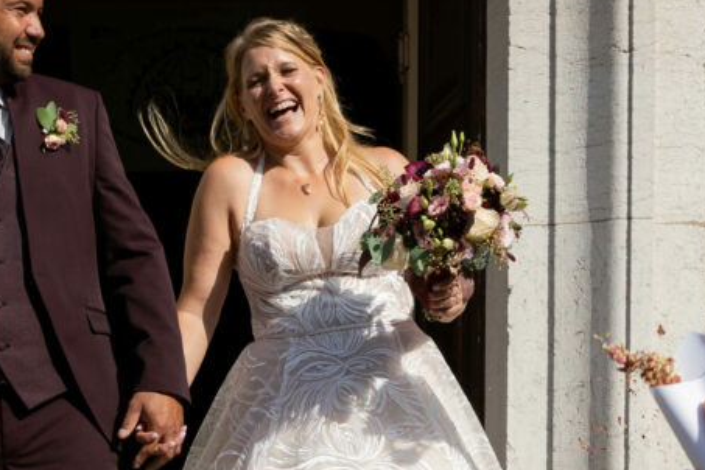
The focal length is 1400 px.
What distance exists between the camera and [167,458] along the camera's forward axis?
139 inches

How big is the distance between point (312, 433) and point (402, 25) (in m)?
3.71

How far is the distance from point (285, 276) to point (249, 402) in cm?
41

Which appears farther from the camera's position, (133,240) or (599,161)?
(599,161)

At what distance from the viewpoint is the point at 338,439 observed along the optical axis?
405 cm

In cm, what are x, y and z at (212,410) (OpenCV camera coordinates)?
(-45, 56, 449)

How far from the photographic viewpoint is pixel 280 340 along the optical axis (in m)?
4.39

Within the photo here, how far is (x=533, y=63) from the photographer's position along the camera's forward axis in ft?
16.5

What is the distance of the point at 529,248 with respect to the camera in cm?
498

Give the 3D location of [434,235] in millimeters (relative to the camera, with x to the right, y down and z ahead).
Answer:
(225, 2, 3836)

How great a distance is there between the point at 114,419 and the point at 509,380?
6.11ft

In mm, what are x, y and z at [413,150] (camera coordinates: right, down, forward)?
(300, -420, 6946)

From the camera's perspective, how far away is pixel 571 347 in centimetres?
495

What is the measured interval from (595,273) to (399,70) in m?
2.53

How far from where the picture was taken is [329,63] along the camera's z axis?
7.58 m

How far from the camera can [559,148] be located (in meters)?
5.00

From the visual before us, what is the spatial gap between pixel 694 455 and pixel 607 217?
2.93 metres

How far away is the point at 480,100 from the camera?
5357 millimetres

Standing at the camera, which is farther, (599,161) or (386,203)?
(599,161)

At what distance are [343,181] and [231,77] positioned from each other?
1.82ft
